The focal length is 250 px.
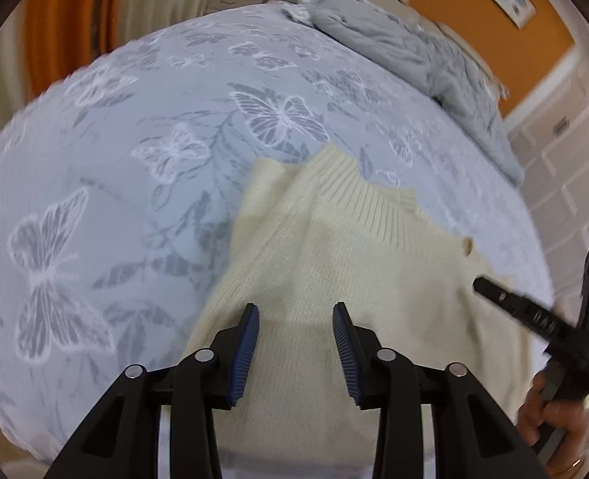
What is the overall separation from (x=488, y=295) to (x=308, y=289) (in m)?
0.166

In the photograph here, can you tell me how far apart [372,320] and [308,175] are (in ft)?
0.397

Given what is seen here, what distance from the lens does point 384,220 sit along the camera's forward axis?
221mm

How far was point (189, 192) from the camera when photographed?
0.181 m

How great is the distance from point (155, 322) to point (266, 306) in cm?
7.3

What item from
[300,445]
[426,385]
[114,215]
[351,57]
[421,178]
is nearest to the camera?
[426,385]

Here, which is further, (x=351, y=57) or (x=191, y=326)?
(x=351, y=57)

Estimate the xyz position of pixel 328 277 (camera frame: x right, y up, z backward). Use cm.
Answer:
(2.3, -2.5, -16.3)

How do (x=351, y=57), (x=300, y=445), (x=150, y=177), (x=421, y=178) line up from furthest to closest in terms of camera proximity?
(x=351, y=57) > (x=421, y=178) > (x=150, y=177) > (x=300, y=445)

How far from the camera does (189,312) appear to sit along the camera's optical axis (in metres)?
0.143

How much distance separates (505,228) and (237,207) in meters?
0.702

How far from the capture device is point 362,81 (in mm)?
491

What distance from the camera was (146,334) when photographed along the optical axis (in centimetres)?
12.5

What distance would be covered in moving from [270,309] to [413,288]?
0.133 m

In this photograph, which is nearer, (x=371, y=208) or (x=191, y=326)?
(x=191, y=326)

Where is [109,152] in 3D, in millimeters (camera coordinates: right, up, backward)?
(-167, 79, -164)

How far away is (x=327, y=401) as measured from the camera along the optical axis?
0.417 feet

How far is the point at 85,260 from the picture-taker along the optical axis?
0.125 metres

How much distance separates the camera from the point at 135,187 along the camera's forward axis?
16.3cm

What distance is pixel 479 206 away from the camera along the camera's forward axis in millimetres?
446

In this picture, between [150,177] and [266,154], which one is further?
[266,154]

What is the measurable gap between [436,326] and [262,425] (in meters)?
0.170

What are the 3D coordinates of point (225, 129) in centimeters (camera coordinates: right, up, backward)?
(-7.1, 11.3, -22.7)
